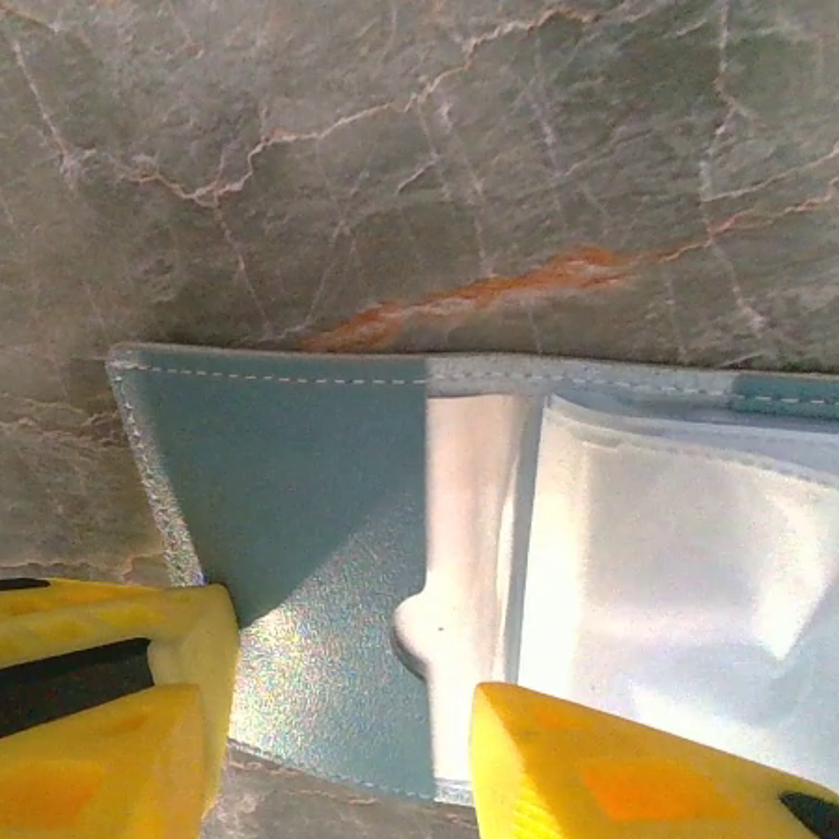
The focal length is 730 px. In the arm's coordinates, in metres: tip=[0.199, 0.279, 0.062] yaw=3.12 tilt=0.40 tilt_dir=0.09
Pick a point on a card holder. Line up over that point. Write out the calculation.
Card holder: pixel (398, 517)
Where the gripper would land: (428, 539)
Error right in the picture: about -0.006 m
Error up in the picture: about 0.004 m
Picture right, in the arm's axes = (cos(yaw), sin(yaw)) = (cos(3.12), sin(3.12)) = (-1.000, 0.022)
Picture up, in the arm's axes = (-sin(yaw), cos(yaw)) = (-0.022, -1.000)
Move = error right * picture right + error up * picture up = -0.006 * (-1.000, 0.022) + 0.004 * (-0.022, -1.000) = (0.006, -0.004) m
Target = tip + move = (0.199, 0.279) + (0.006, -0.004) = (0.205, 0.275) m
Length of the move = sqrt(0.006^2 + (-0.004)^2) = 0.007 m
Lined up before the move (within 0.02 m)? 0.007 < 0.02, so yes
